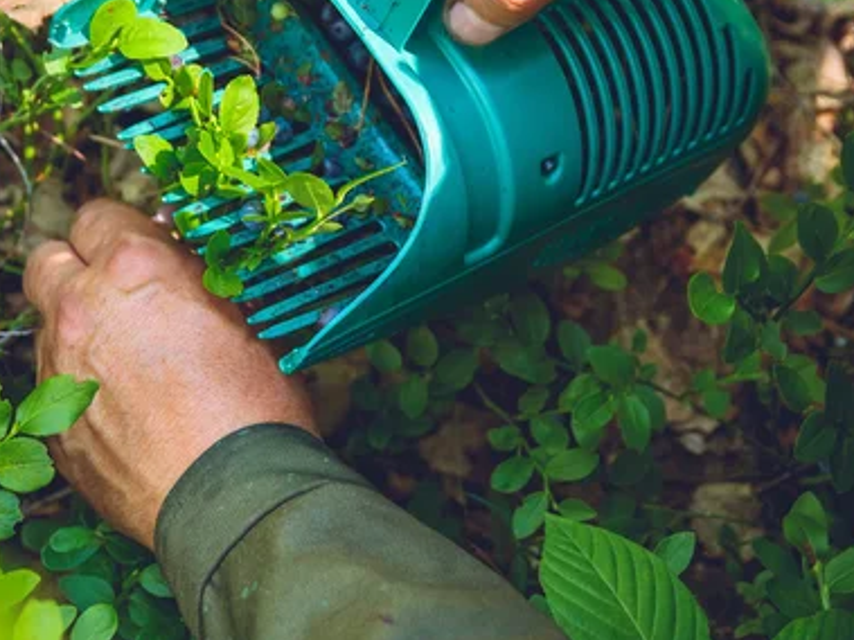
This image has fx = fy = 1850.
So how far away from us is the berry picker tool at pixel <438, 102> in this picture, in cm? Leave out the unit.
52.4
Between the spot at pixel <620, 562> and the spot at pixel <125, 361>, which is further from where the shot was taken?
spot at pixel <125, 361>
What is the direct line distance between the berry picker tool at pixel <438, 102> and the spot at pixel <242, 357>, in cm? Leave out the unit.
10.5
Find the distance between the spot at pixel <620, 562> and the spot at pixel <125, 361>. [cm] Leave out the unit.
18.3
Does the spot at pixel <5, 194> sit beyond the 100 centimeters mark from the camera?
No.
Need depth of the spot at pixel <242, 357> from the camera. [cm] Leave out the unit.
57.1
